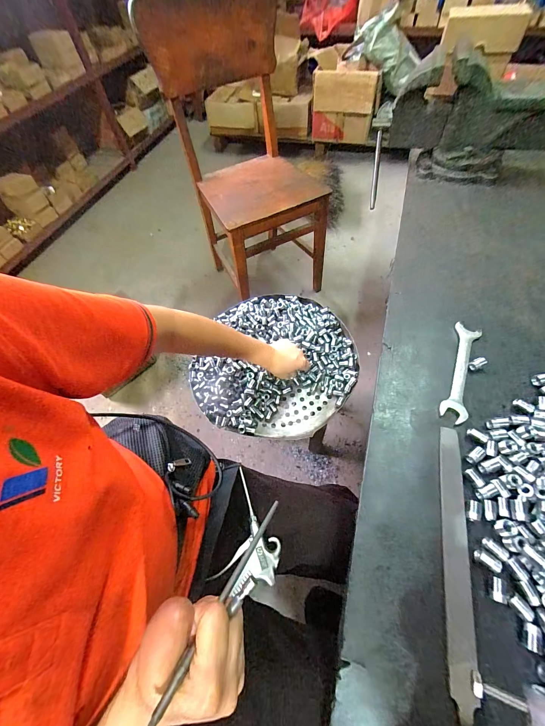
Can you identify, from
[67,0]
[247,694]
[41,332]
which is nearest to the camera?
[41,332]

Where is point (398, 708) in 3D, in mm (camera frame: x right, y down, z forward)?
(110, 302, 245)

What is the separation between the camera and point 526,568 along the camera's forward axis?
28.2 cm

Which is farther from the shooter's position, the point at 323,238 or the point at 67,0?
the point at 67,0

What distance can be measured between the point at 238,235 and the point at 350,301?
64.9cm

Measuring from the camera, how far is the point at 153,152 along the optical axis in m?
2.153

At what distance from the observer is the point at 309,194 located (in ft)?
3.031

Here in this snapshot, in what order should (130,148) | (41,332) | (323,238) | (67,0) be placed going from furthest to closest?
(130,148) → (67,0) → (323,238) → (41,332)

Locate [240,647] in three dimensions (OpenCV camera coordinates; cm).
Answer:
(-2.5, 21.7, 21.3)

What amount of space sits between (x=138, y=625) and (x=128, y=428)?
9.42 inches

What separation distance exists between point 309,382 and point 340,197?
1.312 metres

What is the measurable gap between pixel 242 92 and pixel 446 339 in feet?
7.781

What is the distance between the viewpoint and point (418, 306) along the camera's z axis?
48.5cm

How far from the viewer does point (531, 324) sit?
0.449 metres

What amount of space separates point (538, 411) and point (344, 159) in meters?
2.061

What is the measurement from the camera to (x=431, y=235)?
0.580 meters

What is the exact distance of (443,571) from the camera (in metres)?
0.291

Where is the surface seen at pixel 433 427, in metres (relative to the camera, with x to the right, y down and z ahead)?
(0.213, 0.086, 0.370)

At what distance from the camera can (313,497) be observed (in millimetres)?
469

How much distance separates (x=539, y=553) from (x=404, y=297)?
378 millimetres

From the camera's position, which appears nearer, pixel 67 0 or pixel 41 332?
pixel 41 332

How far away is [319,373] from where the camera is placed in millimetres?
640

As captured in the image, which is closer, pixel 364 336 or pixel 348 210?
pixel 364 336
